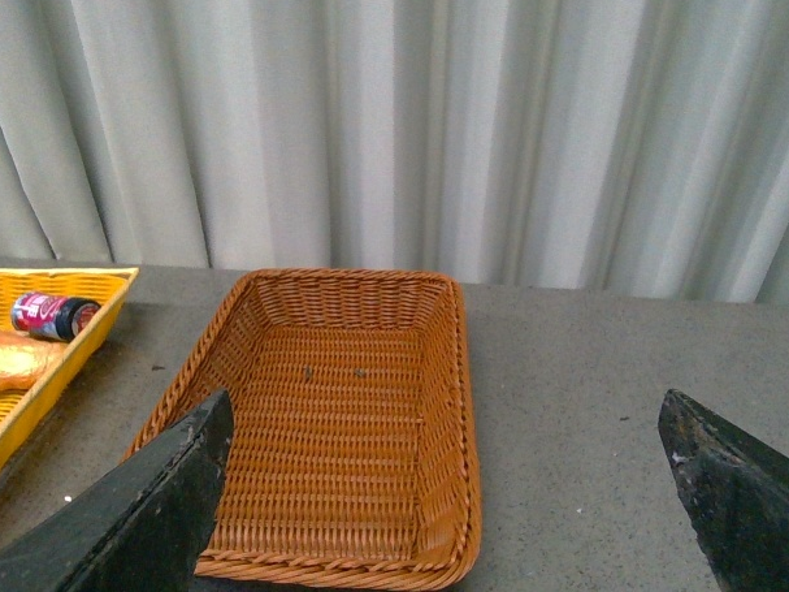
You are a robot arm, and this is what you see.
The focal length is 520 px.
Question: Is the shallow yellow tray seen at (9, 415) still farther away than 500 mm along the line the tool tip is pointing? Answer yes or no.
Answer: No.

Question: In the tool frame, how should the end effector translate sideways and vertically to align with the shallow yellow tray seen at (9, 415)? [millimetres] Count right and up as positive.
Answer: -304, -215

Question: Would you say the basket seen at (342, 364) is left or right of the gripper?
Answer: left

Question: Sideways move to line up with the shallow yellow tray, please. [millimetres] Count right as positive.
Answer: -304

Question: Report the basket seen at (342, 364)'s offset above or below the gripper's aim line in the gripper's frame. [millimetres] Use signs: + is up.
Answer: -263

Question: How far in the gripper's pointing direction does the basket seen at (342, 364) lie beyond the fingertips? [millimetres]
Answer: 339

